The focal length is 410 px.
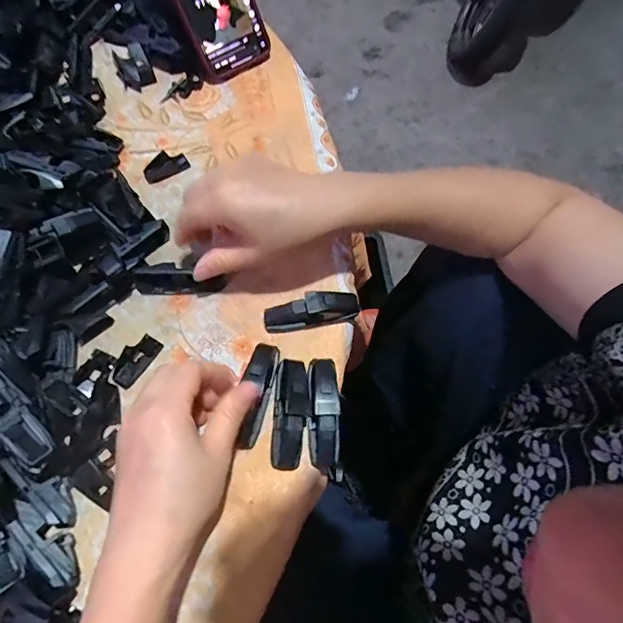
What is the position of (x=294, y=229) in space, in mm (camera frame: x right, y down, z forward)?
(-12, -57, 284)

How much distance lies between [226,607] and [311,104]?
423 millimetres

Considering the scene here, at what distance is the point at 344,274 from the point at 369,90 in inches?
42.56

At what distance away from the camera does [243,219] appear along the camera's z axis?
28.2 cm

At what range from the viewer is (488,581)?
26.9cm

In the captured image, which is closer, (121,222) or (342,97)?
(121,222)

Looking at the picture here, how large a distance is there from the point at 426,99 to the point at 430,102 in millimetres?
17

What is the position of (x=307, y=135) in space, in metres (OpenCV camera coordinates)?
(-0.004, -0.169, 0.394)

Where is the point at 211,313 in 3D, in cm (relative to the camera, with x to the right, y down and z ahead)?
(-8.1, 0.1, 33.4)

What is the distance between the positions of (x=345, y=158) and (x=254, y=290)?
0.987 meters

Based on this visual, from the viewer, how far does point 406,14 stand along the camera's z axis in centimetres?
127.3

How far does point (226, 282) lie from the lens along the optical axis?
1.122ft

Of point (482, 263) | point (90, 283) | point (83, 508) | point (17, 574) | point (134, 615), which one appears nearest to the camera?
point (134, 615)

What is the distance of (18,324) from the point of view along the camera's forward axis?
298 mm

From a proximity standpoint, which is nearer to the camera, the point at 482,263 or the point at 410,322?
the point at 482,263

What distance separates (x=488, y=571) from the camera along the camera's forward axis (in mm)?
274

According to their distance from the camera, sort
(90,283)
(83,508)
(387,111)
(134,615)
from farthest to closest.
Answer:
(387,111) > (90,283) > (83,508) > (134,615)

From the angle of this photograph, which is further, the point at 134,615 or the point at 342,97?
the point at 342,97

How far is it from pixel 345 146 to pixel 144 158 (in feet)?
3.030

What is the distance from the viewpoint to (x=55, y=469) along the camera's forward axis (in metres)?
0.284

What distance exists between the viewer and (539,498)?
278mm

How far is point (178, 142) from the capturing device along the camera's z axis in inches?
15.56

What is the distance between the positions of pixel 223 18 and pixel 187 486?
1.368ft
